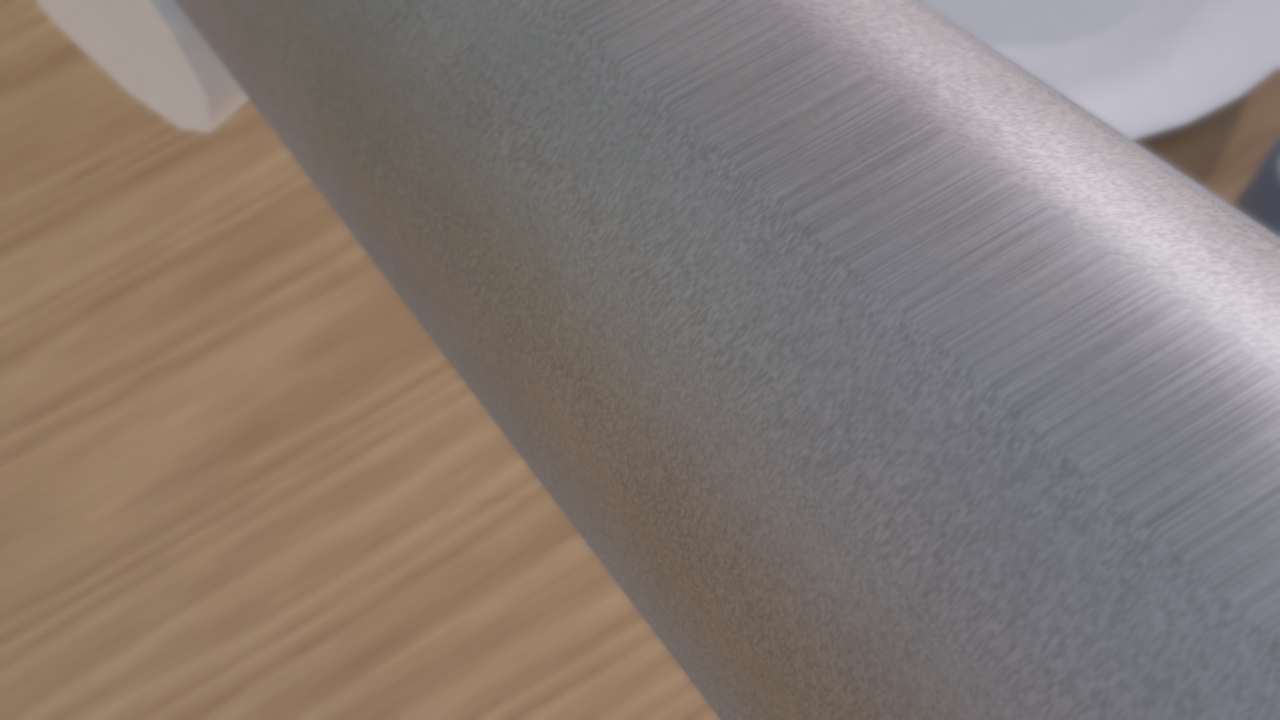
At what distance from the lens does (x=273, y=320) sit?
0.51 meters

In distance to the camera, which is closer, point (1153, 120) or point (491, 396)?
point (491, 396)

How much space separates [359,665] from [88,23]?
6.72 inches

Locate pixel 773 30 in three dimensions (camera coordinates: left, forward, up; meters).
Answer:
(-0.013, 0.203, 0.033)

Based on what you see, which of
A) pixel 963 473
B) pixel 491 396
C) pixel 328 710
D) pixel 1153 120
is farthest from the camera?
pixel 1153 120

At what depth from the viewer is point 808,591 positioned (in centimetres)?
16.5

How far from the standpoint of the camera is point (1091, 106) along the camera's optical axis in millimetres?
518

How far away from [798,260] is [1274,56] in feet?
1.24

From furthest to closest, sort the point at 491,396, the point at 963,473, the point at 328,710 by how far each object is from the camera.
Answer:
the point at 328,710
the point at 491,396
the point at 963,473

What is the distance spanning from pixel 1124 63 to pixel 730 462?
385 mm

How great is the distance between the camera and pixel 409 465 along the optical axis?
19.65 inches

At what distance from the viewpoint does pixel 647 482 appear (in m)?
0.19

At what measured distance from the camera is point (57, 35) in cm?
54.1

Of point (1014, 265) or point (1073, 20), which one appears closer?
point (1014, 265)

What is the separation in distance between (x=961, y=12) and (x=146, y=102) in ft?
0.77

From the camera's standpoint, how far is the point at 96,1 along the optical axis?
368mm

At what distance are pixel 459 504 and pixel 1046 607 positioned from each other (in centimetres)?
35.8

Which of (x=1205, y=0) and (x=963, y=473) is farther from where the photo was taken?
(x=1205, y=0)

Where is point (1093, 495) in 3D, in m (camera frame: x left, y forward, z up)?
(-0.033, 0.148, -0.010)

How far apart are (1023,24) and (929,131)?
37.1 cm

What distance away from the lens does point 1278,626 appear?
13.4 centimetres

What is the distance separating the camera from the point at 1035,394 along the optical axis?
0.16 m

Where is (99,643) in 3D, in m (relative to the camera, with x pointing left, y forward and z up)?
(0.129, 0.482, -0.067)
